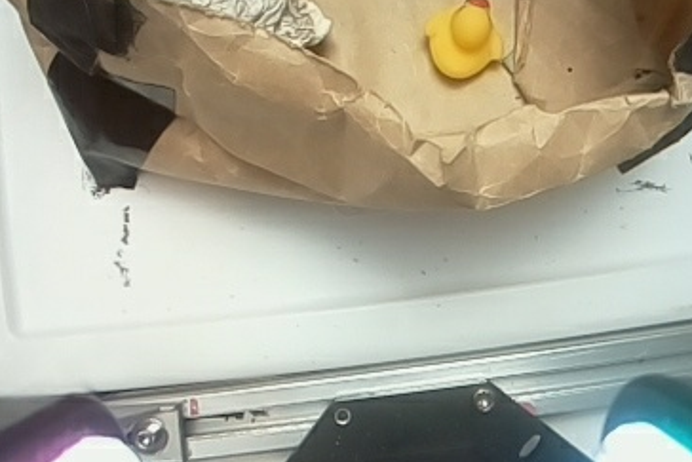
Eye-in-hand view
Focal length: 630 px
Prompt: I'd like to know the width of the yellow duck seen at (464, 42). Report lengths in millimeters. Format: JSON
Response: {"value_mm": 29}

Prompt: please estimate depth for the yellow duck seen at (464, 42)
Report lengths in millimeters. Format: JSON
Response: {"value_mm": 269}

